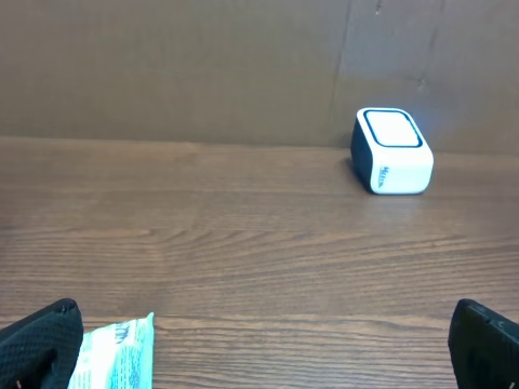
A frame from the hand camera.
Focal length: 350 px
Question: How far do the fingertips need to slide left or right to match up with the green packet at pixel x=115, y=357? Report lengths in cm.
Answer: 9.4 cm left.

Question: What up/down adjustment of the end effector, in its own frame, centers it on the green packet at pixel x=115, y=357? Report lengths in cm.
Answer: 12.4 cm down.

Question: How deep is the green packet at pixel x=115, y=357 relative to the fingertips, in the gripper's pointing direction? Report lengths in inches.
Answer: 3.5 in.

